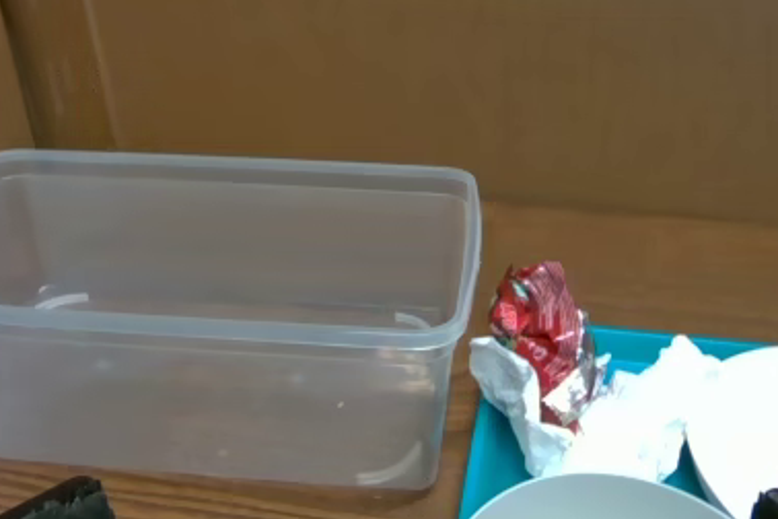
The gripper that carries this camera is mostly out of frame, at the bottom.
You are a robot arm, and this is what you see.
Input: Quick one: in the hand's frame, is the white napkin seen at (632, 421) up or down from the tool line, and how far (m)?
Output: The gripper's vertical error to the white napkin seen at (632, 421), expressed in its own frame, is 0.127 m down.
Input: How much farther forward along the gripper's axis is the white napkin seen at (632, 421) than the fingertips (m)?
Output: Roughly 0.182 m ahead of the tips.
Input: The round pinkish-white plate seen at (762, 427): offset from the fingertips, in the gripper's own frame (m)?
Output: The gripper should go 0.172 m right, 0.150 m down and 0.206 m forward.
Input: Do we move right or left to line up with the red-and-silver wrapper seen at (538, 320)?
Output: Going by the photo, right.
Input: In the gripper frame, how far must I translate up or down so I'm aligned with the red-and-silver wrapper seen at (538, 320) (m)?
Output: In the gripper's frame, the vertical correction needed to align with the red-and-silver wrapper seen at (538, 320) is 0.105 m down.
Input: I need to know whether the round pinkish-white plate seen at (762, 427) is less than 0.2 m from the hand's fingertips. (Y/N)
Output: N
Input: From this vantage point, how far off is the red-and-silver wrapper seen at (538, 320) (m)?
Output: 0.357 m, roughly.
